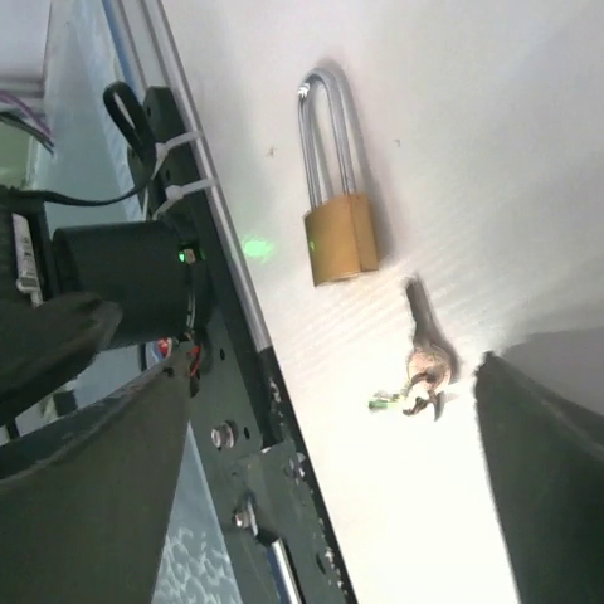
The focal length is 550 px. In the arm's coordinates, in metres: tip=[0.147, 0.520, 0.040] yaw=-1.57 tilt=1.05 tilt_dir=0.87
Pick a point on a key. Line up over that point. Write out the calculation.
Key: pixel (423, 360)
Where the gripper would land: (419, 338)
Offset right in the picture ≈ 0.004 m
Offset up in the picture ≈ -0.006 m
Picture right, in the arm's axes = (cos(yaw), sin(yaw)) = (cos(-1.57), sin(-1.57)) = (0.001, -1.000)
Picture up, in the arm's axes = (-sin(yaw), cos(yaw)) = (1.000, 0.001)
Move = offset right × picture right + offset up × picture up = 0.004 × (0.001, -1.000) + (-0.006) × (1.000, 0.001) = (-0.006, -0.004) m
Goal = tip + move = (0.147, 0.520) + (-0.006, -0.004) = (0.141, 0.516) m
Distance to move = √((-0.006)² + (-0.004)²) = 0.007 m
Already lined up (within 0.02 m)? 0.007 < 0.02, so yes
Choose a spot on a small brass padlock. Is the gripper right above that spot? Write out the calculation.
Small brass padlock: pixel (337, 218)
Where the gripper would land: (419, 338)
Offset right in the picture ≈ -0.029 m
Offset up in the picture ≈ 0.035 m
Picture right, in the arm's axes = (cos(yaw), sin(yaw)) = (cos(-1.57), sin(-1.57)) = (0.001, -1.000)
Picture up, in the arm's axes = (-sin(yaw), cos(yaw)) = (1.000, 0.001)
Move = offset right × picture right + offset up × picture up = -0.029 × (0.001, -1.000) + 0.035 × (1.000, 0.001) = (0.035, 0.029) m
Goal = tip + move = (0.147, 0.520) + (0.035, 0.029) = (0.182, 0.549) m
Distance to move = √(0.035² + 0.029²) = 0.045 m
Lined up (within 0.02 m)? 0.045 ≥ 0.02, so no
